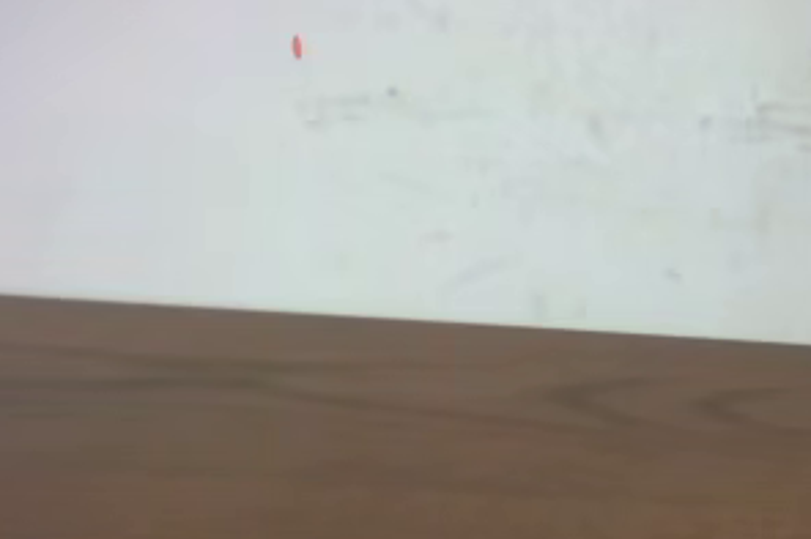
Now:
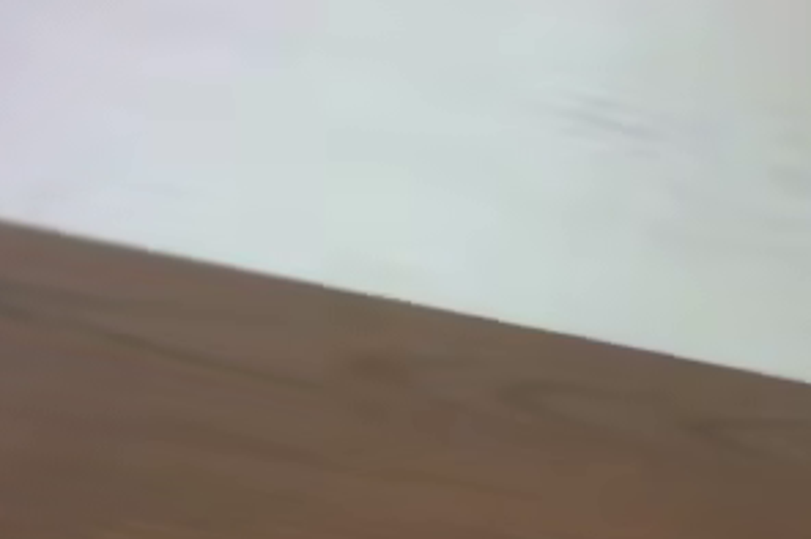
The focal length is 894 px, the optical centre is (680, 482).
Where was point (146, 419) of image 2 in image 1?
[382, 469]
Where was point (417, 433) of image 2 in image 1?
[619, 455]
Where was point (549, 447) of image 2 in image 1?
[746, 454]
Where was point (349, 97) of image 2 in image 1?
[523, 145]
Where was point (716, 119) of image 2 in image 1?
out of view
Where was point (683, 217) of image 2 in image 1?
out of view
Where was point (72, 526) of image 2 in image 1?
out of view
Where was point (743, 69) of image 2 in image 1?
out of view
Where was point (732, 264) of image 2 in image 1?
out of view
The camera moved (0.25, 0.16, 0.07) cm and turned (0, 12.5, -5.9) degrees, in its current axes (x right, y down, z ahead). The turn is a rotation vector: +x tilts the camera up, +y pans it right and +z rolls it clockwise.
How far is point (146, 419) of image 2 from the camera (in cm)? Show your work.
Same point in image 1: (382, 469)
Lens distortion: small
Corrected for the turn = (382, 469) rotated by (0, -12.5, 5.9) degrees = (148, 423)
Shift in y = 423 - 419 = 4 px, too small to triangulate
Depth by eye ≈ 40.1 cm
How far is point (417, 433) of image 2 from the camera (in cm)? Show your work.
Same point in image 1: (619, 455)
Lens distortion: small
Corrected for the turn = (619, 455) rotated by (0, -12.5, 5.9) degrees = (420, 437)
Shift in y = 437 - 433 = 4 px, too small to triangulate
Depth by eye ≈ 45.8 cm
